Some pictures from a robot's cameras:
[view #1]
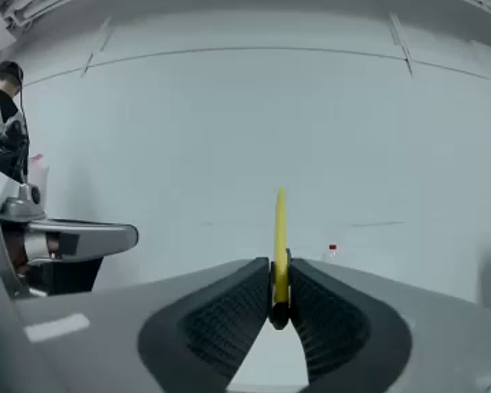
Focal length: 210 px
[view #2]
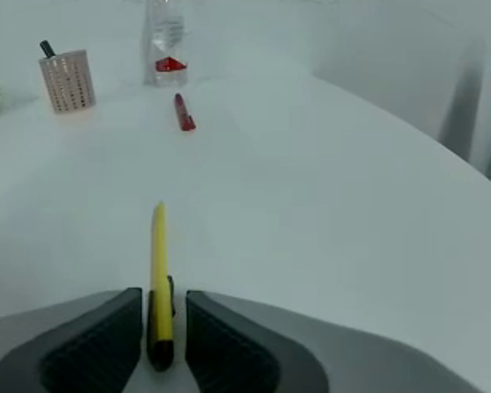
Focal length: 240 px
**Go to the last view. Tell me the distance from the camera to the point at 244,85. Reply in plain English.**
From the lens, the point at 244,85 is about 445 millimeters away.

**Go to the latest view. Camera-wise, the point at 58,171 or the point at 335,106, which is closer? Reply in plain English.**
Between the point at 58,171 and the point at 335,106, the one closer to the camera is the point at 58,171.

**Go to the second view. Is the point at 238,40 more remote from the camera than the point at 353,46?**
No.

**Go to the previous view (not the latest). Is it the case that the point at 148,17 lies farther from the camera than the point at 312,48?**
Yes.

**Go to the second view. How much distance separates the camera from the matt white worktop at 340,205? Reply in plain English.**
The matt white worktop at 340,205 lies at roughly 192 millimeters from the camera.

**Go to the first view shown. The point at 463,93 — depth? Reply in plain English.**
The distance between the lens and the point at 463,93 is 831 millimeters.

